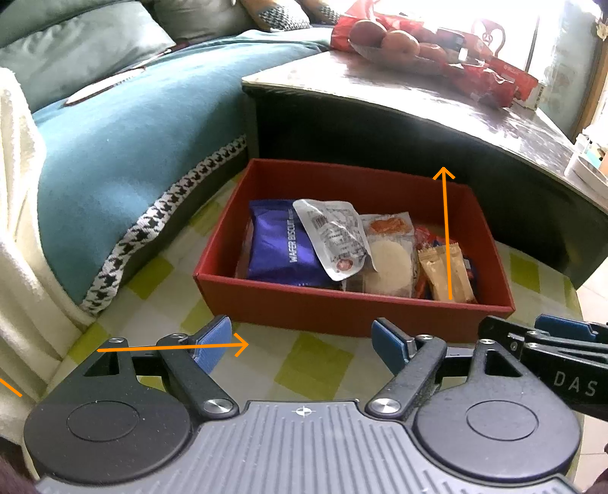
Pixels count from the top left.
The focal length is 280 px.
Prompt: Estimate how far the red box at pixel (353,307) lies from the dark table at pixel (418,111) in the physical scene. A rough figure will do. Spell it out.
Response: Two hundred fifty-one millimetres.

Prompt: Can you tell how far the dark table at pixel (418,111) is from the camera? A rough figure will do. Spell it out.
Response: Two hundred ninety-five millimetres.

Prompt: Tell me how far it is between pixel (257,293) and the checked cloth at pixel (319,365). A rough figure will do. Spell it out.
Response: Eighty-eight millimetres.

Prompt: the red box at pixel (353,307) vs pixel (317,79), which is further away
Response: Pixel (317,79).

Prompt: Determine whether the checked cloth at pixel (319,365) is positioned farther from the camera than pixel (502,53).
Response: No.

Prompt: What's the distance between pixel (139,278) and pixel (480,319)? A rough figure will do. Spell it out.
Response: Three hundred fifty-eight millimetres.

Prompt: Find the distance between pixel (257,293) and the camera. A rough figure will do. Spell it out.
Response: Two hundred twenty-three millimetres.

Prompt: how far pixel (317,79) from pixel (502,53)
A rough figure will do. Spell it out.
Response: Three thousand six hundred eighty-five millimetres.

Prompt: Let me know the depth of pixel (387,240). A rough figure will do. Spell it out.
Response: Two hundred sixty-three millimetres.

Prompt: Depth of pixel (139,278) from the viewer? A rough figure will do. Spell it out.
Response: Two hundred ninety-two millimetres.

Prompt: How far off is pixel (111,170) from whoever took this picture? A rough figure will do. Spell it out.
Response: Two hundred nineteen millimetres.

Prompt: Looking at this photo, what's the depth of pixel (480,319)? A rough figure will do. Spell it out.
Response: Two hundred twelve millimetres.

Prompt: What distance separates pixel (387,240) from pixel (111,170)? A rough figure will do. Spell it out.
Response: Two hundred seventy-seven millimetres.

